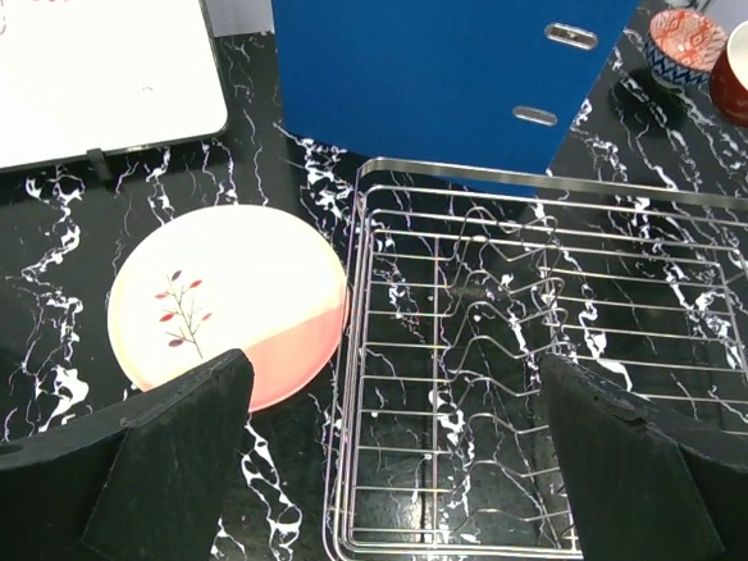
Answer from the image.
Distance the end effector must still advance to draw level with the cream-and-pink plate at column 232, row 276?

~9.4 inches.

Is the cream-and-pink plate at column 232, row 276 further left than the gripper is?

Yes.

